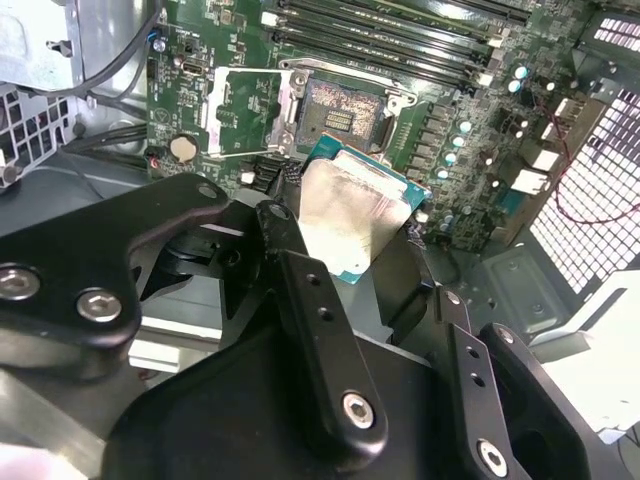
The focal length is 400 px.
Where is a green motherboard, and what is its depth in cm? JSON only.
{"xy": [430, 85], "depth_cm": 28.3}
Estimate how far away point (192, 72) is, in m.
0.276
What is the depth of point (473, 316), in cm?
30.1
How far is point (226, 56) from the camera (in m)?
0.276
